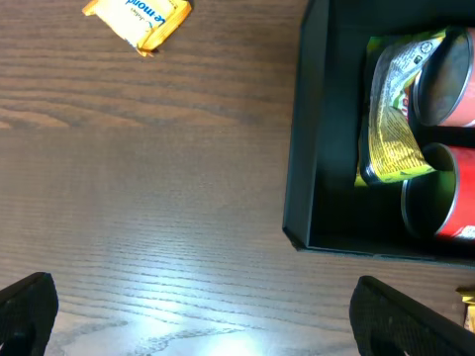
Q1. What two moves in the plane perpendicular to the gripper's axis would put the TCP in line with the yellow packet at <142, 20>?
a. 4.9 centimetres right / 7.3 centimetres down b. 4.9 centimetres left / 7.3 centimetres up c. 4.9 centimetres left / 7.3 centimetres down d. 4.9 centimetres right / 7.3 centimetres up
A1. b. 4.9 centimetres left / 7.3 centimetres up

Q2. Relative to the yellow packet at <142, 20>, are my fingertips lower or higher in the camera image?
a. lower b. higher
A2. a. lower

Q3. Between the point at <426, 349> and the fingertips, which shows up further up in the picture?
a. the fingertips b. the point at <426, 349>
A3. a. the fingertips

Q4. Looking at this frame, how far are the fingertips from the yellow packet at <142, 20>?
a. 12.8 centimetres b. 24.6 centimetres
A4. b. 24.6 centimetres

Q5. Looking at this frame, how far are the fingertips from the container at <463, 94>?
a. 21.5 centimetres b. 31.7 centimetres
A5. a. 21.5 centimetres

